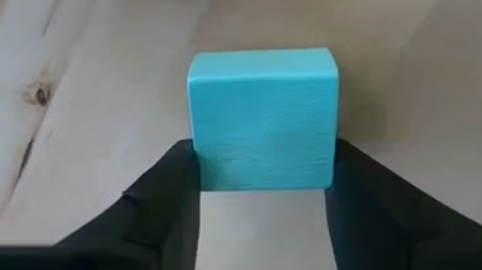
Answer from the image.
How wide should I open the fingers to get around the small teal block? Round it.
3 cm

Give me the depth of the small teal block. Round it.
9 cm

